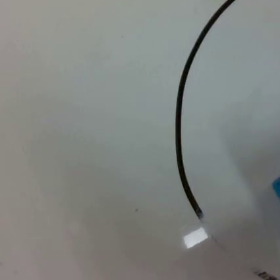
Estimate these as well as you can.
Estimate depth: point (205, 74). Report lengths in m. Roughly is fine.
0.16 m

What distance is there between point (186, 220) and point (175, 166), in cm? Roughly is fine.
2 cm

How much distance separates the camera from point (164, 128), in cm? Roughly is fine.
15 cm

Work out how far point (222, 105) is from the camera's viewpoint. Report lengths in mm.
155 mm

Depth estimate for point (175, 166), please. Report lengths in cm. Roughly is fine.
15 cm

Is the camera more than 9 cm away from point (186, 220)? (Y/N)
Y

